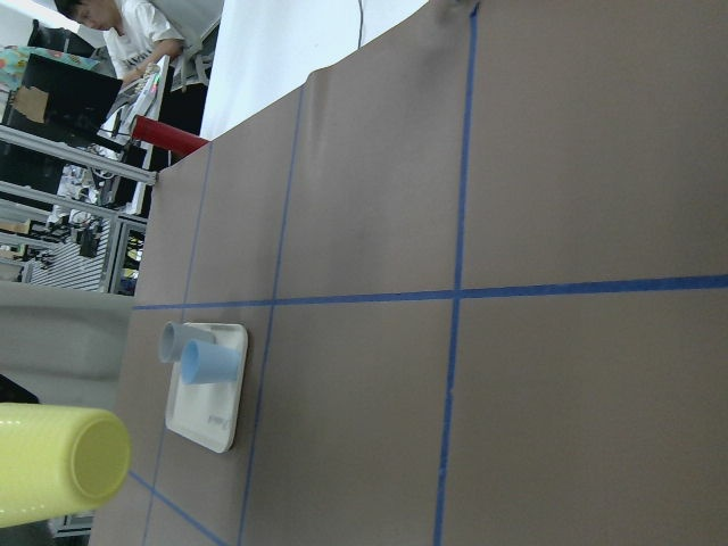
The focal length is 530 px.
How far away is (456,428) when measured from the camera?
21.04 inches

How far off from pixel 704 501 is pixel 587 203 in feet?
0.82

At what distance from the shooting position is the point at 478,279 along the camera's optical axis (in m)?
0.55

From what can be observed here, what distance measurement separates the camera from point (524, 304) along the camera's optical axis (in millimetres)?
501

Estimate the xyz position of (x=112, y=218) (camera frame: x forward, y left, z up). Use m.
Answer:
(2.047, 0.986, 0.204)

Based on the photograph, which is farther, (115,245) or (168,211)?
(115,245)

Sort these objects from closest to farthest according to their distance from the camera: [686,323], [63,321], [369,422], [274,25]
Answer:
[686,323]
[369,422]
[274,25]
[63,321]

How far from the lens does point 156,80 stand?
2.19 meters

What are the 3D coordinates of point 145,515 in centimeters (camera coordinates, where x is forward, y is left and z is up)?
(111.5, 46.8, -51.9)

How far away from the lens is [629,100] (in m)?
0.46

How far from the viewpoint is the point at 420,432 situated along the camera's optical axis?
570mm

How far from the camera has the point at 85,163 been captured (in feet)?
4.72

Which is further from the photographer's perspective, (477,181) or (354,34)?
(354,34)

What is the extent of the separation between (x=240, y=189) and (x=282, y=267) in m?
0.28

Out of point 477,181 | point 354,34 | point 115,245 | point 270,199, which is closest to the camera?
point 477,181

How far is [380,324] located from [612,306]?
29.1 cm

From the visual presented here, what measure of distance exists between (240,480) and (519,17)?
0.77 m

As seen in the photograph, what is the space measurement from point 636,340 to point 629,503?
0.12m

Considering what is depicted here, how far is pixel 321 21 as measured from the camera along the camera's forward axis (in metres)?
1.17

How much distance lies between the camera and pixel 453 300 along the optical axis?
571 millimetres

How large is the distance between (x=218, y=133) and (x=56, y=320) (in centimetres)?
95.5

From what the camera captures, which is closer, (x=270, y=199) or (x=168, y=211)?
(x=270, y=199)

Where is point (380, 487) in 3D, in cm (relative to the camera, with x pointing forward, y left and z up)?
(60.0, -1.7, -24.7)
